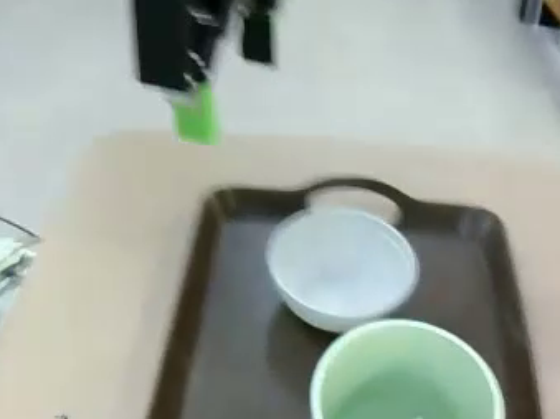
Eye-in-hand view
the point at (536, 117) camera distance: 2.27 m
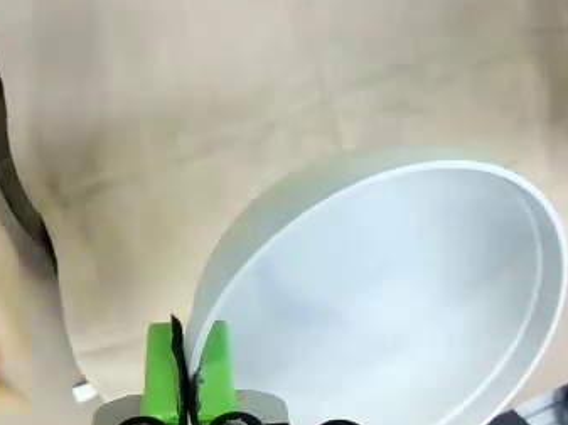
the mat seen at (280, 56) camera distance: 0.37 m
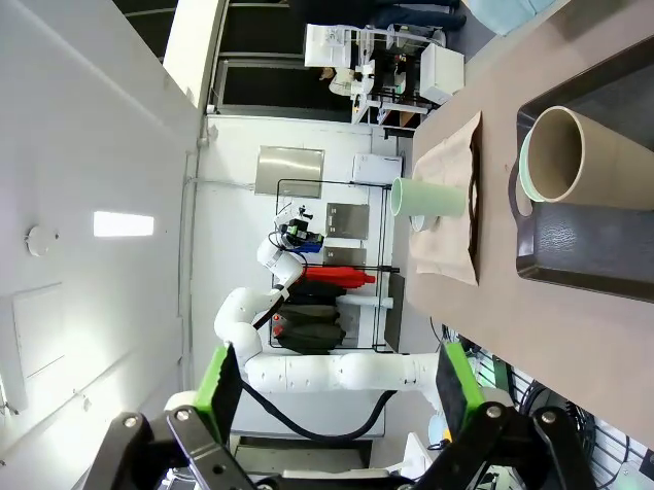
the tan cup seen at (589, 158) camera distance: 0.24 m
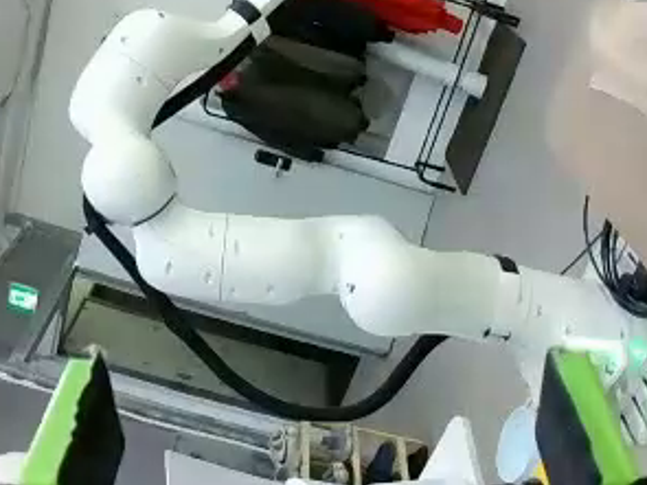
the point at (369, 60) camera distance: 4.20 m
